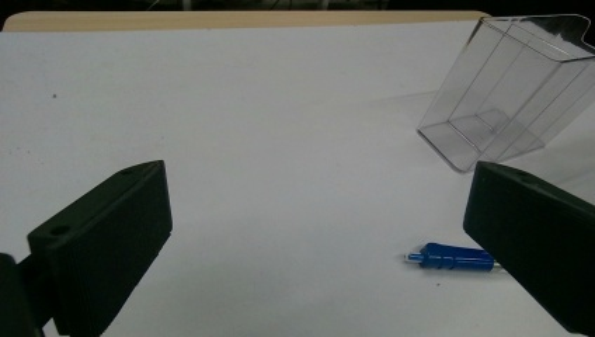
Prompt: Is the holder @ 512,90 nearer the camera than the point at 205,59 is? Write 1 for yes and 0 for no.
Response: 1

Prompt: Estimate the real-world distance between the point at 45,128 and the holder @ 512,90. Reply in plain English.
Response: The segment joining the point at 45,128 and the holder @ 512,90 has a length of 0.324 m.

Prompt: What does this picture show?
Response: A white tabletop with a blue pen and a clear plastic container on it, seen between two dark gripper fingers.

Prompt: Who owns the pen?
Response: Can't tell from the photo.

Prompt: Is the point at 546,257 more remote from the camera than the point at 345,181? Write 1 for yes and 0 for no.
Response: 0

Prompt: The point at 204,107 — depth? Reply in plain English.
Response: From the viewpoint of this photo, the point at 204,107 is 0.257 m away.

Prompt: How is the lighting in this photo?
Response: The lighting is rather dim, giving the scene a greyish look.

